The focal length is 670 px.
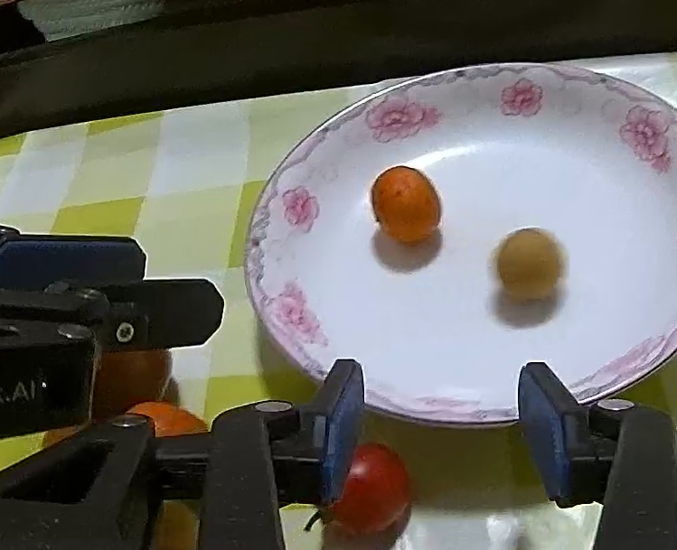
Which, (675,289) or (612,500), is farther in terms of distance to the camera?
(675,289)

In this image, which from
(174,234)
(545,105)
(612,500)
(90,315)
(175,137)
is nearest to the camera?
(612,500)

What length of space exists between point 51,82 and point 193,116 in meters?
0.11

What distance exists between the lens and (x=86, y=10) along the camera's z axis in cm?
38.4

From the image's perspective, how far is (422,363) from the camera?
0.23 m

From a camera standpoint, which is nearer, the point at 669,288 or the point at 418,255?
the point at 669,288

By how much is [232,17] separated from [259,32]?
0.063ft

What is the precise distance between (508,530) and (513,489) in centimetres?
1.4

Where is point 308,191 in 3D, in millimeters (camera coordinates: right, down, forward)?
(-13, -35, 278)

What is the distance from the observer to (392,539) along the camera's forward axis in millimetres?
196

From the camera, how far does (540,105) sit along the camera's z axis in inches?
11.10

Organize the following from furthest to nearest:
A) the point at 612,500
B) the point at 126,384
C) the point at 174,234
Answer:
the point at 174,234, the point at 126,384, the point at 612,500

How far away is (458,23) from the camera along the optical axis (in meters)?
0.32

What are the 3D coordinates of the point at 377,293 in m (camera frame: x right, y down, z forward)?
(0.015, 0.007, 0.254)

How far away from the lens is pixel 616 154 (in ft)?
0.85

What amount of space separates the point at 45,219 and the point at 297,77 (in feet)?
0.53

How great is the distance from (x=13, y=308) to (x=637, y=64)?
0.30m

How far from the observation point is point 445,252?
0.26 meters

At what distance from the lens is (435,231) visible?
0.27 meters

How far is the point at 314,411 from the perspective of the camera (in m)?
0.11

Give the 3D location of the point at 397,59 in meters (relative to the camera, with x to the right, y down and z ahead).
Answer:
(0.029, -0.114, 0.340)

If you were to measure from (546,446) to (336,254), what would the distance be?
0.570 ft
